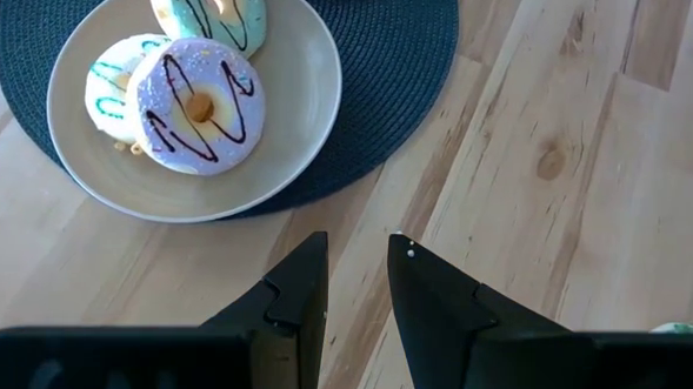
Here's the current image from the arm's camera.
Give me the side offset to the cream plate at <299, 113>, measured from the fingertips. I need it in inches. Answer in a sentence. With respect to the gripper tips, the lateral displacement of the cream plate at <299, 113> is 1.3 in to the left.
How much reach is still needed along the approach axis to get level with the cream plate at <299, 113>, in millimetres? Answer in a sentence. The remaining forward travel before the fingers are even with the cream plate at <299, 113> is 182 mm.
